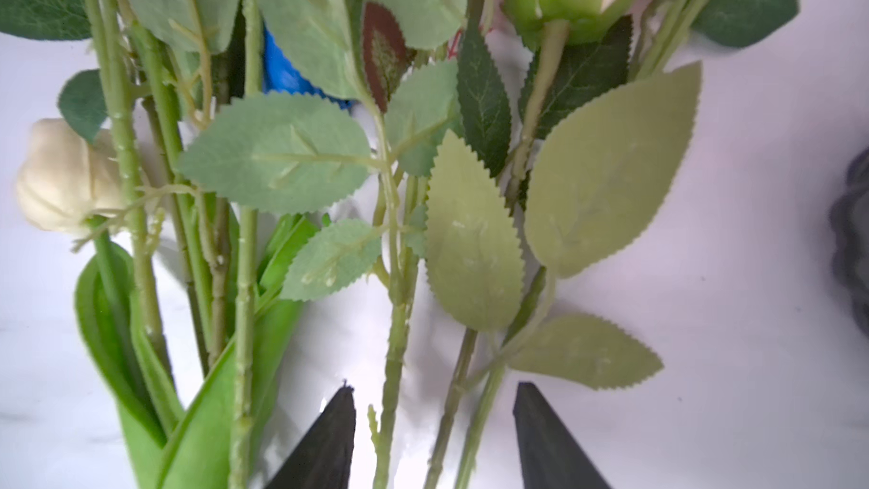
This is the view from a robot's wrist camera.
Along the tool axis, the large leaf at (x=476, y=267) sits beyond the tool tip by 0.7 in.
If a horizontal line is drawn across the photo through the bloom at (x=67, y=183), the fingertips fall below it.
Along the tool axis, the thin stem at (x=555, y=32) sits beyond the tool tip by 1.5 in.
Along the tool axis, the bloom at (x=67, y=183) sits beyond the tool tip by 1.6 in.
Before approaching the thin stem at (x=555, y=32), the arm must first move 1.3 in right and 3.7 in up.
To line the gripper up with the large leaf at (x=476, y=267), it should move 0.5 in right and 1.4 in up.
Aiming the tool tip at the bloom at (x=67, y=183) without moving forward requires 4.9 in left and 2.0 in up.
